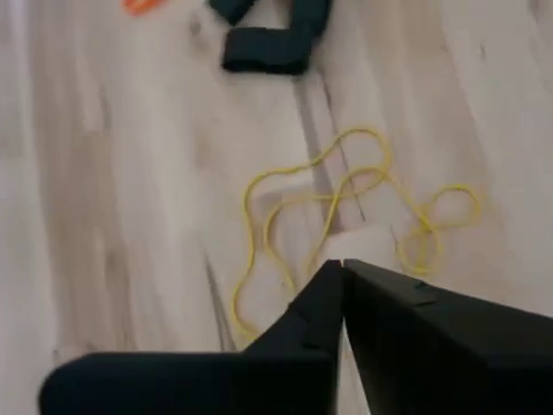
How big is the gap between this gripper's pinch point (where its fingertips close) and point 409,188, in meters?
0.102

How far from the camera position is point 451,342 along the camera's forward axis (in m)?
0.048

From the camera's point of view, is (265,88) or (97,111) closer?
(265,88)

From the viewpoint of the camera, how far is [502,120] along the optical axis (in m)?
0.183

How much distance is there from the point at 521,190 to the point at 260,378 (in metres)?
0.190

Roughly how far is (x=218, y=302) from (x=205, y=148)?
0.089 metres

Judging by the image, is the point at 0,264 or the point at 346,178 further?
the point at 0,264

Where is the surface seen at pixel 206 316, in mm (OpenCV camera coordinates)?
(-38, 60, 210)

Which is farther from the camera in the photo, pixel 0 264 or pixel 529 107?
pixel 0 264

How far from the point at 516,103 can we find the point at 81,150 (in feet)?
0.832

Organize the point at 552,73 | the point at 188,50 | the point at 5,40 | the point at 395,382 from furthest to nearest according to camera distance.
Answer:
the point at 5,40, the point at 188,50, the point at 552,73, the point at 395,382

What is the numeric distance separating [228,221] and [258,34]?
106mm

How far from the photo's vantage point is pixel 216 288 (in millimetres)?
211

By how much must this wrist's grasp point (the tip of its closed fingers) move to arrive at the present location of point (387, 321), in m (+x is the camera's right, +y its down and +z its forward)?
(0.002, 0.002, -0.040)

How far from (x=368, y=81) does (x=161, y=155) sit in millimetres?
127

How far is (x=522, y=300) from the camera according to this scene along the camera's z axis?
0.562ft

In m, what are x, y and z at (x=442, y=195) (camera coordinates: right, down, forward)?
(0.086, -0.006, 0.187)

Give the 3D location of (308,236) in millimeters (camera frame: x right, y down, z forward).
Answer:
(17, 16, 201)

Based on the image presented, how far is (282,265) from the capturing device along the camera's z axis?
0.203 meters

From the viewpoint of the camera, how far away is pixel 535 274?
171 mm

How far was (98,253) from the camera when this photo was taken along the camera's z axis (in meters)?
0.231

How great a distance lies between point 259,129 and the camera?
0.216 meters

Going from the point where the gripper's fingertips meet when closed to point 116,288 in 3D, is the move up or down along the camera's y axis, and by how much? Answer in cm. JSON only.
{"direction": "down", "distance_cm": 2.8}

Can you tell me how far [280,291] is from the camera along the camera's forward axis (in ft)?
0.661

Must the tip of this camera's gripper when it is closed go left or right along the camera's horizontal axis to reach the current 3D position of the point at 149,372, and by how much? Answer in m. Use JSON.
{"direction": "left", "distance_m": 0.031}

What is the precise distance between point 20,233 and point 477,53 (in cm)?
29.1

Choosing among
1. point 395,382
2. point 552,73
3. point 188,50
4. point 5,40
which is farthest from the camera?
point 5,40
